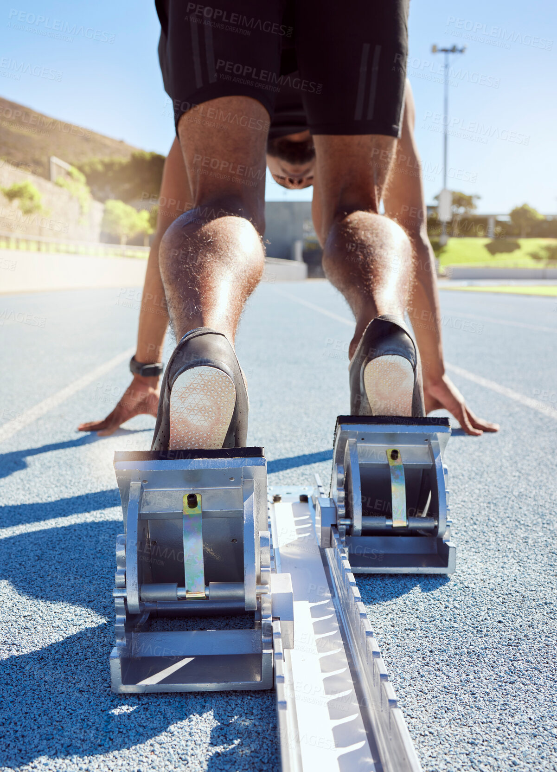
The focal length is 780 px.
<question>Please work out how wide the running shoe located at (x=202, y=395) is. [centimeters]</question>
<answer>About 10.5 cm.</answer>
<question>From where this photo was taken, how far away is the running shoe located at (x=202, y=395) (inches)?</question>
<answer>About 26.1 in.</answer>
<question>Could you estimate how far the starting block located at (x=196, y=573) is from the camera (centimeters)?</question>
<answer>About 66.1 cm.</answer>
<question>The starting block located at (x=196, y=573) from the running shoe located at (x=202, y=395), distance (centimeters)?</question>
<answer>About 15.0 cm.</answer>
